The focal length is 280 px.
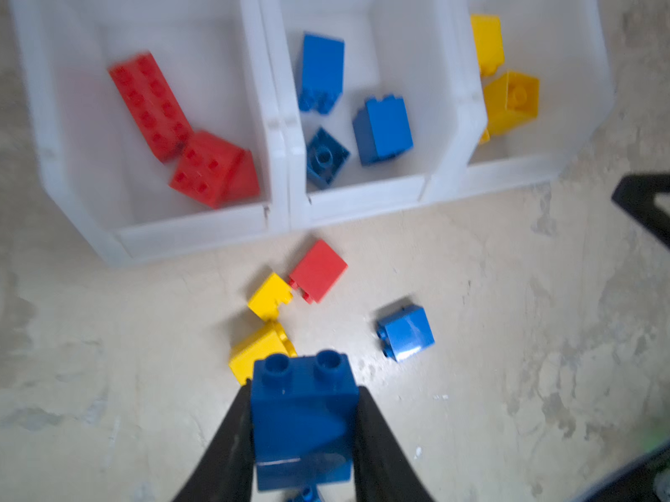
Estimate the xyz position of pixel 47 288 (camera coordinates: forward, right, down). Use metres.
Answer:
(0.183, -0.208, 0.026)

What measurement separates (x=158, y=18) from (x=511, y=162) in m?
0.29

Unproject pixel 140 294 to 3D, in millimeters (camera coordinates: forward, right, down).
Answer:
(201, -148, 31)

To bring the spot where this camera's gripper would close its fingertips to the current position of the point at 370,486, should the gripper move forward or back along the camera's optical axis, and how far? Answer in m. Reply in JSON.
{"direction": "back", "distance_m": 0.023}

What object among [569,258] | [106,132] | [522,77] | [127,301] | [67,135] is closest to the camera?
[67,135]

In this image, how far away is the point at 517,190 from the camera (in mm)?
298

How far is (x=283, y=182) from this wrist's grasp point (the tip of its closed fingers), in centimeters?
11.4

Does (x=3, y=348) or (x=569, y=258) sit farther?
(x=569, y=258)

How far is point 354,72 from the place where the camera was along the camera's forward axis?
245 mm

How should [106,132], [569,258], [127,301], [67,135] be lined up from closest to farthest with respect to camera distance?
[67,135]
[106,132]
[127,301]
[569,258]

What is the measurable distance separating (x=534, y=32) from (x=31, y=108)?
353 millimetres

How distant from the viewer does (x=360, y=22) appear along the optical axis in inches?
9.72

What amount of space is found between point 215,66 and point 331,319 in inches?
8.47

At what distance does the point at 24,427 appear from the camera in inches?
7.09

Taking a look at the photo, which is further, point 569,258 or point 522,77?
point 569,258

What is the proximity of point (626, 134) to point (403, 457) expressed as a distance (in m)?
0.43

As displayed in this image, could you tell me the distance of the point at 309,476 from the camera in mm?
86

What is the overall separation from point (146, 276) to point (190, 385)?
0.09m

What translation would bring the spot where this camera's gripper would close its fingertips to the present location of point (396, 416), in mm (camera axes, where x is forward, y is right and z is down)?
(166, 63, 89)

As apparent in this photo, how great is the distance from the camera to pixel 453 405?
0.909 ft

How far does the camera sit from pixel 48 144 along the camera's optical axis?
121 mm

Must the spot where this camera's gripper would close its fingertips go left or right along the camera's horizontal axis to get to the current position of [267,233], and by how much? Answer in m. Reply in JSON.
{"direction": "left", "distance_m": 0.038}

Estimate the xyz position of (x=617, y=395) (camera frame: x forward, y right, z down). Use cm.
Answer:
(33.2, 29.0, 14.1)

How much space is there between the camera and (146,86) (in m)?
0.18

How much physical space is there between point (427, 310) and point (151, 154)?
26.2cm

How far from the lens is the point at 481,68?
0.25 m
